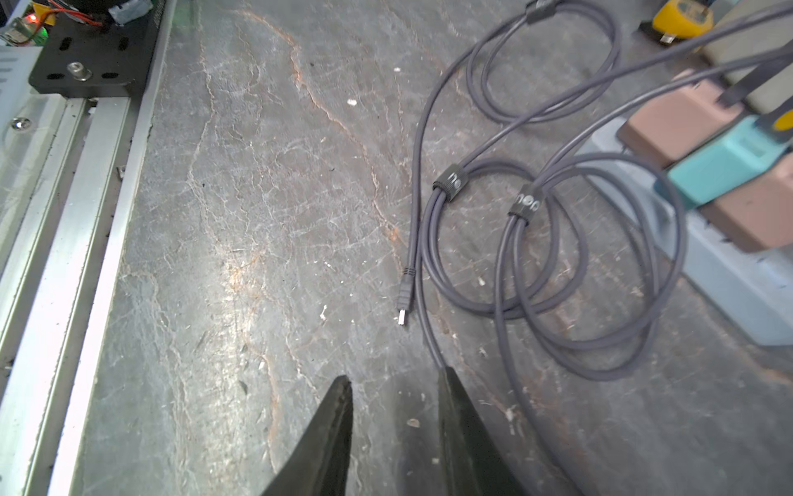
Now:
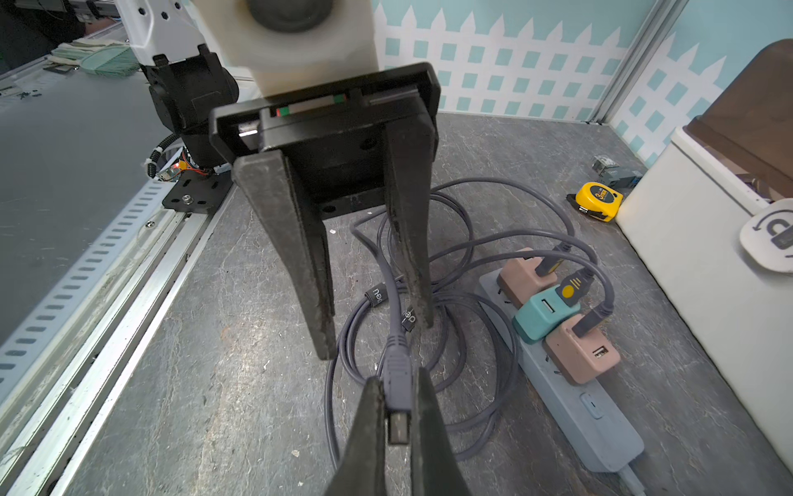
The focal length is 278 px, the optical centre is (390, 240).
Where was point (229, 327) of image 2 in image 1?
[241, 269]
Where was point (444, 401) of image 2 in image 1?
[580, 306]
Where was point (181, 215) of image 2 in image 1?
[79, 103]
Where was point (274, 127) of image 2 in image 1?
out of view
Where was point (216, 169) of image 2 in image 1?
[114, 13]
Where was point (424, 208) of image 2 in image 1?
moved
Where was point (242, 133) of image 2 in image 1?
moved
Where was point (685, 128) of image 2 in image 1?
out of view
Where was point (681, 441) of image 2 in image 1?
out of view
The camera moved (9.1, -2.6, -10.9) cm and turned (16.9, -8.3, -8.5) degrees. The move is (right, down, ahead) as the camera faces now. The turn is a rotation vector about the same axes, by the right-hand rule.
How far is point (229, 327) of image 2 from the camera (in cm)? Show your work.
In image 1: (241, 269)
Lens distortion: small
With the camera's turn undone = (241, 269) rotated by (-16.9, 8.3, 8.5) degrees = (273, 332)
Parallax in x = 273 − 229 = 44 px
Pixels from centre = 273 − 390 = -117 px
Depth = (focal length × move right − pixels from centre × move ahead) ÷ parallax = (278 × 9.1 − (-117) × (-10.9)) ÷ 44 = (2529.8 − 1275.3) ÷ 44 = 1254.5 ÷ 44 = 28.5 cm
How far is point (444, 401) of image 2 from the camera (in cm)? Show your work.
In image 1: (580, 306)
Lens distortion: small, but non-square pixels can throw off triangulation
Depth ≈ 25.2 cm
